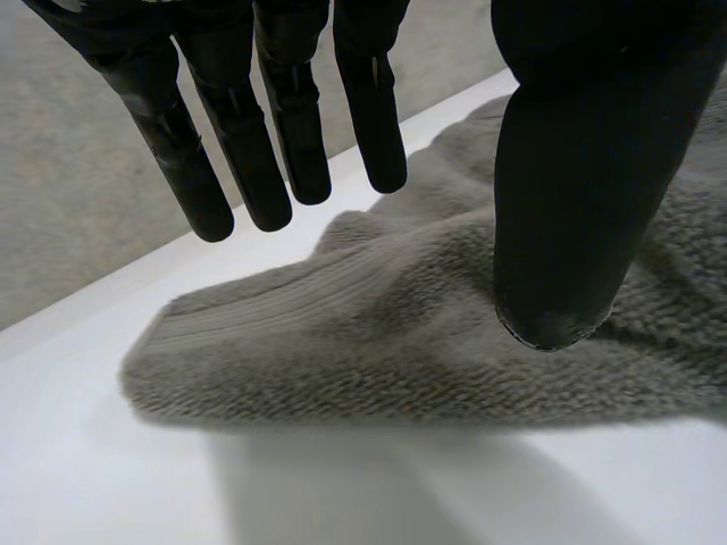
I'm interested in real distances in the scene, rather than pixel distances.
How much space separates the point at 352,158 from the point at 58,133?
369mm

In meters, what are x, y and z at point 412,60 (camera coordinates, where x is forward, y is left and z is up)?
(0.725, -0.079, 0.352)

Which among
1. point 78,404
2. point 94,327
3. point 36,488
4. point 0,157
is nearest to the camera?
point 36,488

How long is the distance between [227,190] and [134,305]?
10.00 inches

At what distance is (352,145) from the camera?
711mm

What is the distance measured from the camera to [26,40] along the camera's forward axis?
19.54 inches

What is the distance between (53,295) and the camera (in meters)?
0.568

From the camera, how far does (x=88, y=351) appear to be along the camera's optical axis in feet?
1.219

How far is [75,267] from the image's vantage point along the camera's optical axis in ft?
1.874

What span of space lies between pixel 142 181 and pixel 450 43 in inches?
21.24

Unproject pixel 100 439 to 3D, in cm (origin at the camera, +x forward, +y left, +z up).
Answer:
(25.1, 15.0, -9.3)

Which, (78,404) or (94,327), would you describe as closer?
(78,404)

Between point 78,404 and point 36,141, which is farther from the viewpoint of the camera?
point 36,141

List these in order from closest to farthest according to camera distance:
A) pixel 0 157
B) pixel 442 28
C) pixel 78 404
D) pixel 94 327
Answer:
pixel 78 404
pixel 94 327
pixel 0 157
pixel 442 28

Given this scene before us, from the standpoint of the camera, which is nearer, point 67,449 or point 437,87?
point 67,449

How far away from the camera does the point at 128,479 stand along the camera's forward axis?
21.9cm

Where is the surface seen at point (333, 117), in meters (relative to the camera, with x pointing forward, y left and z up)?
(0.686, 0.048, 0.245)

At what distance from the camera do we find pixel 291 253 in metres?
0.416

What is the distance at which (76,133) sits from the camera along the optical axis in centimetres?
53.8

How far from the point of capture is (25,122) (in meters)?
0.513

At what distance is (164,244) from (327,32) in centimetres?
38.6

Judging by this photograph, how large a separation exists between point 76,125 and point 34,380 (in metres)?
0.332

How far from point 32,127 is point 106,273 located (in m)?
0.190
